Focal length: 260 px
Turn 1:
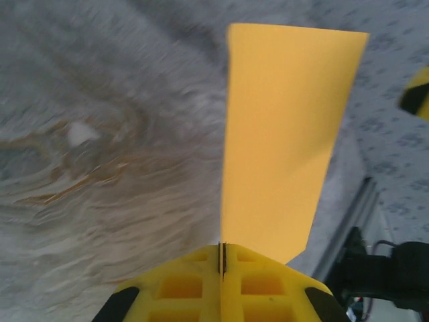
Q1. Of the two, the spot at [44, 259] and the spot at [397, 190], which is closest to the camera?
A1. spot at [44, 259]

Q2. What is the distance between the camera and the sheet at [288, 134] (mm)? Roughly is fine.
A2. 155

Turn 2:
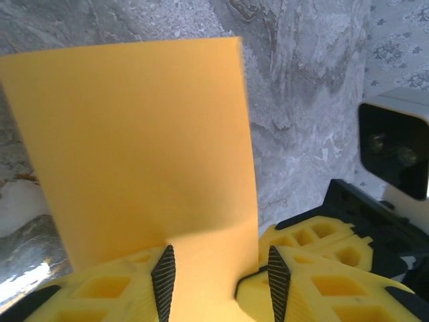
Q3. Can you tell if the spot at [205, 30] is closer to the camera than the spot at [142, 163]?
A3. no

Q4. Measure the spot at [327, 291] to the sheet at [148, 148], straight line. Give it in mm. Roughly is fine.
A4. 67

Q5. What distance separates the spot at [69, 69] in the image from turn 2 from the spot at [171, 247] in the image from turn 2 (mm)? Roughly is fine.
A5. 62

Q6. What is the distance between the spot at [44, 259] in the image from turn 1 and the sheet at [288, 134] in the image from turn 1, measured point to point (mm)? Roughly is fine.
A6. 170

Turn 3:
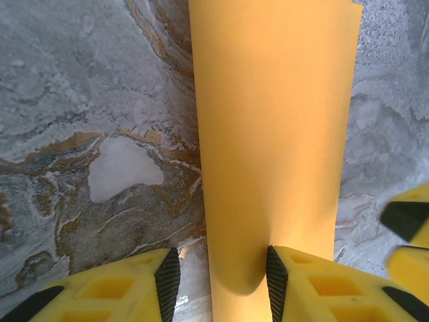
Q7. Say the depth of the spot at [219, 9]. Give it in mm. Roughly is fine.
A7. 67

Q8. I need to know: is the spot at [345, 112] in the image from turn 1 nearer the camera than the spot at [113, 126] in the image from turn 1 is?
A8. no

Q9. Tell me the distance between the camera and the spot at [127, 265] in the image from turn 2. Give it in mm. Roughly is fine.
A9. 73

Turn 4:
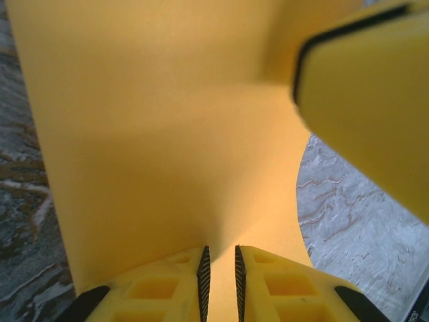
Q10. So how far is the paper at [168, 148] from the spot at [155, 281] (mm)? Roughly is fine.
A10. 36

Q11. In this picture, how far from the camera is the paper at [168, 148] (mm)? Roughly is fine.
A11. 76

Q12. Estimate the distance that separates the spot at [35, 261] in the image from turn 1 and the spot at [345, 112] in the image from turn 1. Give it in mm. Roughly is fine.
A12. 642

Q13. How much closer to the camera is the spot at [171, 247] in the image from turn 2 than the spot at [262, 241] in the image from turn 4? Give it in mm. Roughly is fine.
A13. 28

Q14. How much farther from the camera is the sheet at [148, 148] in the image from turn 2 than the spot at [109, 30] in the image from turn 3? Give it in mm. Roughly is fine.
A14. 21

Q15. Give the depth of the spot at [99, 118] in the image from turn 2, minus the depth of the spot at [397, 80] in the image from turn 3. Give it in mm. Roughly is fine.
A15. -76

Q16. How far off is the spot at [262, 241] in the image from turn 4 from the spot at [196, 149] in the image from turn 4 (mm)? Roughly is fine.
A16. 57

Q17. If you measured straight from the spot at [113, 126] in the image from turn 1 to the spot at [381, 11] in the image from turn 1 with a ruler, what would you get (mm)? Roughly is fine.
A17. 621

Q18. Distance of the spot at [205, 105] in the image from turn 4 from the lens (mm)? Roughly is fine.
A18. 80

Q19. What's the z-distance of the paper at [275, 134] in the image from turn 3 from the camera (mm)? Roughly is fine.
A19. 87

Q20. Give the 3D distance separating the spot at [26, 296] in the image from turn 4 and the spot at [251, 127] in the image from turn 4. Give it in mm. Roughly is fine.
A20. 79

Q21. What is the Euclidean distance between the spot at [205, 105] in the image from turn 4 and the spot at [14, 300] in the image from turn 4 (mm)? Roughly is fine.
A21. 68

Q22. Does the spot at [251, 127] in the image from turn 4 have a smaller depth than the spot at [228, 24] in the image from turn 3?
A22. no

